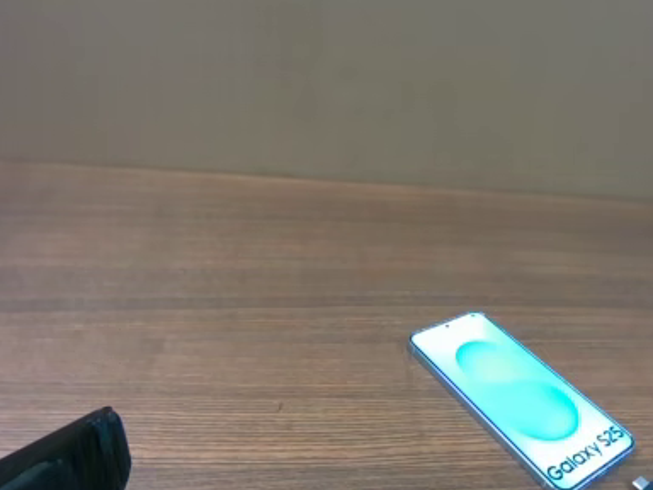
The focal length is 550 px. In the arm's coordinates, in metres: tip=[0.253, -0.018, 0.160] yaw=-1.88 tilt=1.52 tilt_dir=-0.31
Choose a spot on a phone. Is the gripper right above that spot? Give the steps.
Phone: at (562, 436)
Going straight down, the gripper lands: below the picture
Gap right in the picture ≈ 0.116 m
Gap up in the picture ≈ 0.163 m
Picture right, in the arm's axes = (cos(yaw), sin(yaw)) = (cos(-1.88), sin(-1.88)) = (-0.304, -0.953)
Picture up, in the arm's axes = (-sin(yaw), cos(yaw)) = (0.953, -0.304)
Move = gap right × picture right + gap up × picture up = 0.116 × (-0.304, -0.953) + 0.163 × (0.953, -0.304) = (0.120, -0.160) m
New position = tip + move = (0.253, -0.018) + (0.120, -0.160) = (0.373, -0.178) m
Length of the move = √(0.120² + (-0.160)²) = 0.200 m
Lined up (within 0.02 m)? 0.200 ≥ 0.02, so no
